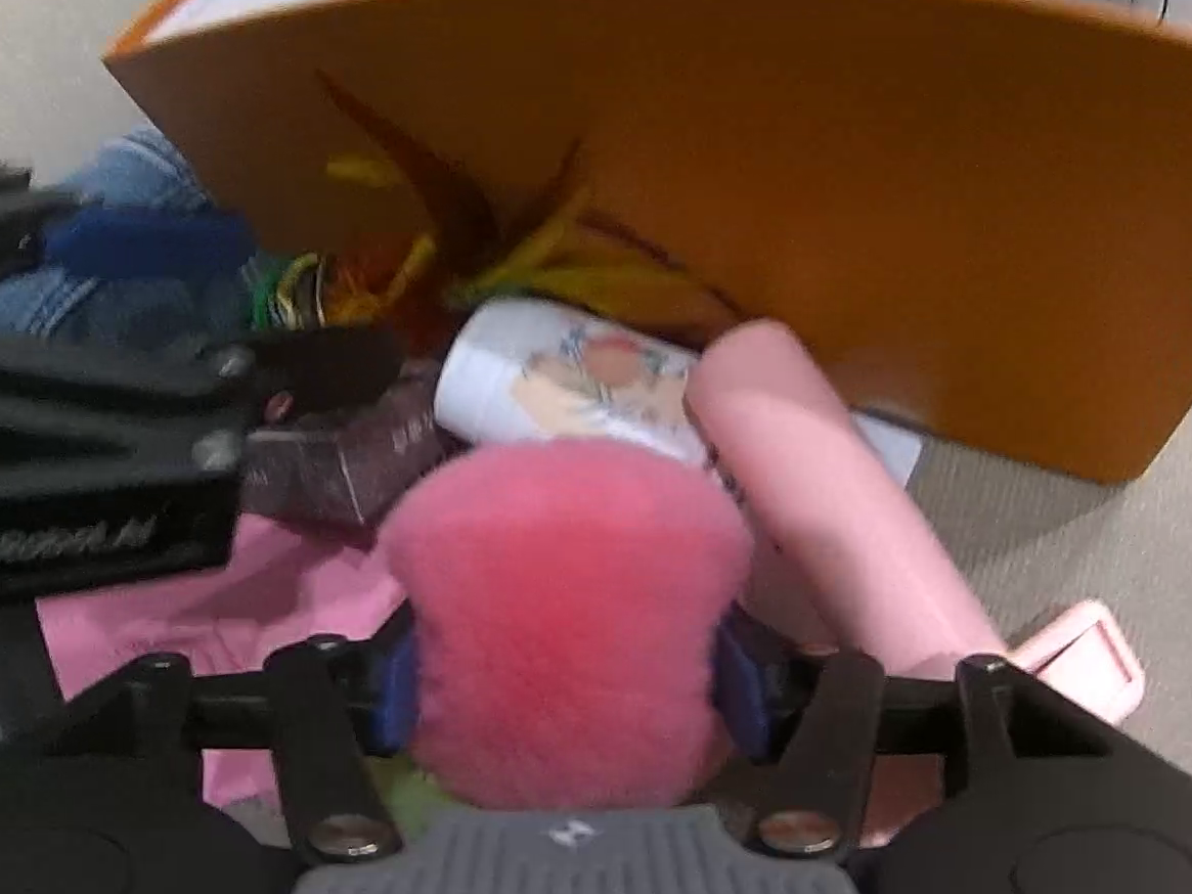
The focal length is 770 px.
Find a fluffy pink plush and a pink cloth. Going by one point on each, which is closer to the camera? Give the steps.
Fluffy pink plush: at (569, 579), depth ≈ 11.2 cm
Pink cloth: at (284, 588), depth ≈ 17.2 cm
Compare the depths: 11.2 < 17.2
Answer: fluffy pink plush
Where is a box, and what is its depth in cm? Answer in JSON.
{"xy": [1012, 149], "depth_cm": 9.4}
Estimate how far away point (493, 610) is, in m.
0.112
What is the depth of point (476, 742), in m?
0.109
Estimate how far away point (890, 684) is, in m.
0.089
